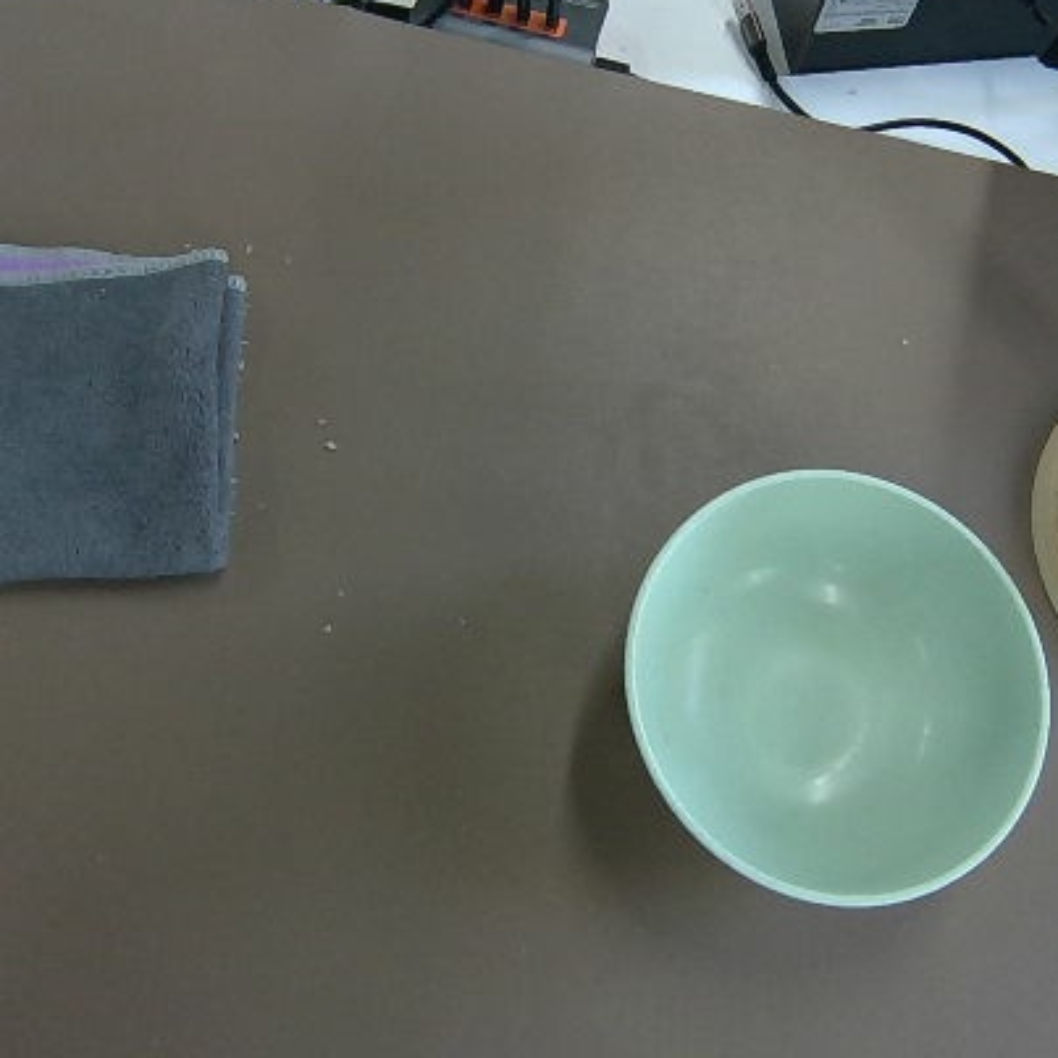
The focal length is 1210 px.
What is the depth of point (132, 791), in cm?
39.9
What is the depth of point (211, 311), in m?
0.45
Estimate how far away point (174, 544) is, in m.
0.42
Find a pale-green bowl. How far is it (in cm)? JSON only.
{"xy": [836, 676], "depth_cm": 42.2}
